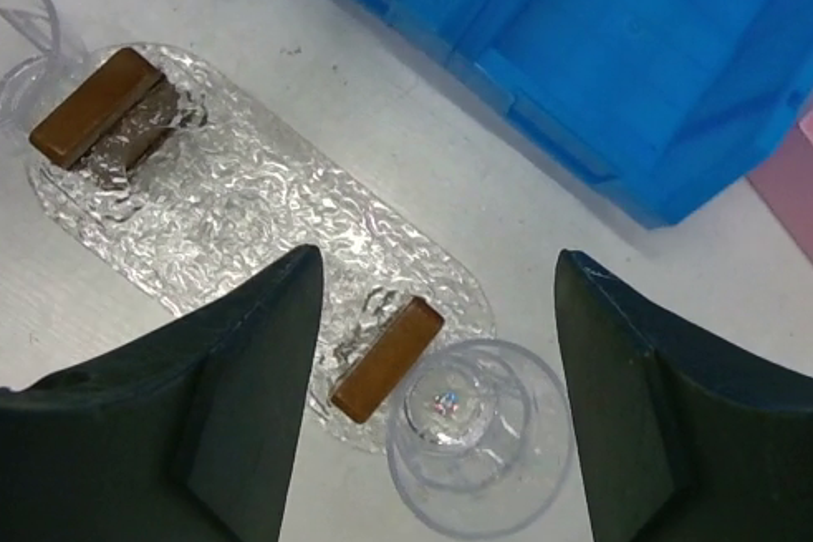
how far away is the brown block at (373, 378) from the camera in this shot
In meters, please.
0.284
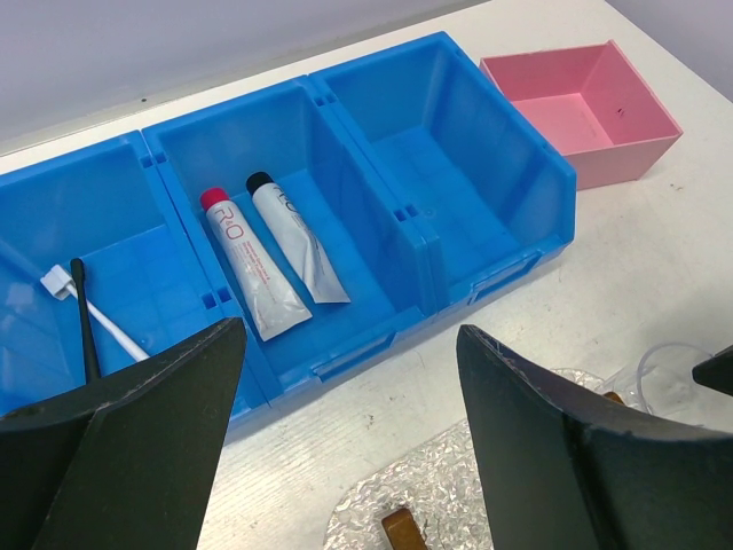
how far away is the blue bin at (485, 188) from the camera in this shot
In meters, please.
0.476
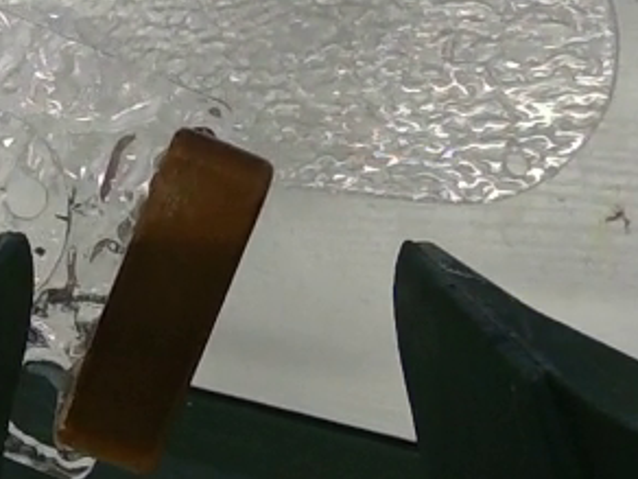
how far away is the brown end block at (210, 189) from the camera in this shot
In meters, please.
0.147
